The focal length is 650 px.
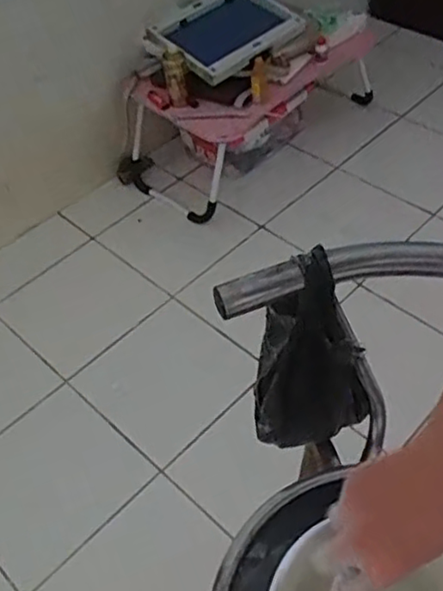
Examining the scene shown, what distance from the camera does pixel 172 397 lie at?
4.992 feet

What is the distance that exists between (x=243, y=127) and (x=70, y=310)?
2.077 ft

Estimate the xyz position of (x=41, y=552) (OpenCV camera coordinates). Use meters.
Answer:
(-0.392, 0.562, 1.442)

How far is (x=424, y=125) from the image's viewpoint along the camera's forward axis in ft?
6.760

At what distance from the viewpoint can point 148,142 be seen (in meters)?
1.899

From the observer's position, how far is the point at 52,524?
1.462 m

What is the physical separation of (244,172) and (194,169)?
149 mm

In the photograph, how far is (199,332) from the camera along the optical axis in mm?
1531

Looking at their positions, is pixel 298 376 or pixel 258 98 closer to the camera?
pixel 298 376

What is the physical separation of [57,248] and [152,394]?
0.525 meters

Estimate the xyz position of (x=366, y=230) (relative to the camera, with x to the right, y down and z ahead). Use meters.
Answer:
(0.430, -0.191, 1.898)

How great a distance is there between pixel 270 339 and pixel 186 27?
4.118 feet

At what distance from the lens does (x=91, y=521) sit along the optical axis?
4.941ft

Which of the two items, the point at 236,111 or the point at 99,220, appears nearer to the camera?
the point at 236,111

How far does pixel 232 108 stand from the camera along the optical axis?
1619mm

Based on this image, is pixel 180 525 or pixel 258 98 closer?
pixel 180 525

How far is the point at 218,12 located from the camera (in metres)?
1.800

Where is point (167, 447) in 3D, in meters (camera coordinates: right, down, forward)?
(-0.126, 0.355, 1.523)

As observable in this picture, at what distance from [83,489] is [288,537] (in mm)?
939

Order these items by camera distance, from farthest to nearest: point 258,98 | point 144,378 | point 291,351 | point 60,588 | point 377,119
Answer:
point 377,119, point 258,98, point 144,378, point 60,588, point 291,351

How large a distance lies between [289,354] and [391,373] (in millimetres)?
622

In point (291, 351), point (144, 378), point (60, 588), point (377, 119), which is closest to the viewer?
point (291, 351)

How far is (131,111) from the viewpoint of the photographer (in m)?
1.799
